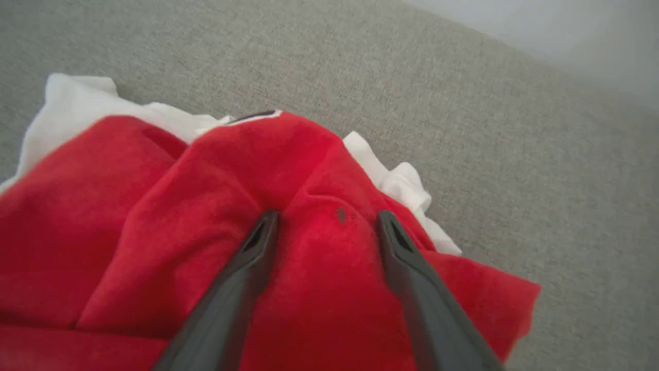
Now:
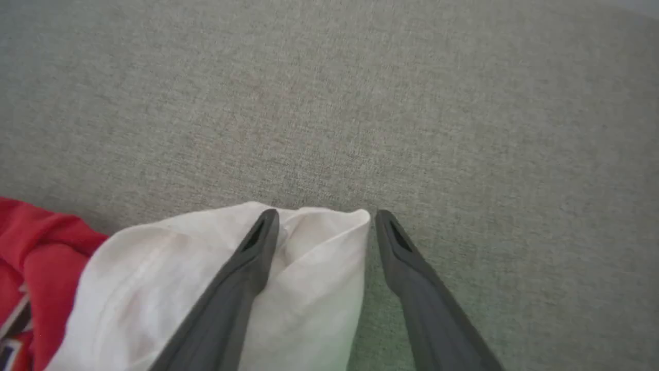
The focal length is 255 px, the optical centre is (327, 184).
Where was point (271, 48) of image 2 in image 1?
[331, 130]
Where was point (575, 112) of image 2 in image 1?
[598, 234]
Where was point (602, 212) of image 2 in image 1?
[604, 335]
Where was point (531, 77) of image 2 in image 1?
[564, 193]
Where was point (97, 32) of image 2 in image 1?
[159, 80]
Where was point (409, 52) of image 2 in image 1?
[459, 153]
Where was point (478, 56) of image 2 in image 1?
[520, 165]
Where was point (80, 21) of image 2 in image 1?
[141, 62]
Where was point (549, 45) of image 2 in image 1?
[584, 158]
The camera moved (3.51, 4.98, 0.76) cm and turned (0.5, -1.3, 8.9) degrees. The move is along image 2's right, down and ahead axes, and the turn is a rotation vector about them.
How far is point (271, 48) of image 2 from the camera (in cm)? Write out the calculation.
Same point in image 1: (331, 130)
Lens distortion: small
Without the rotation = (331, 130) rotated by (-0.5, 1.3, -8.9) degrees = (329, 132)
Parallax in y = 132 - 48 = 84 px
Pixels from centre = 132 - 184 = -52 px
Depth = (focal length * move down - pixels from centre * move ahead) / parallax = (255 * 4.98 - (-52) * 0.76) / 84 = (1269.9 - (-39.52)) / 84 = 1309.42 / 84 = 15.6 cm
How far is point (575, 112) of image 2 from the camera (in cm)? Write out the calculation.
Same point in image 1: (598, 234)
Lens distortion: too large to triangulate
Depth: about 14.9 cm
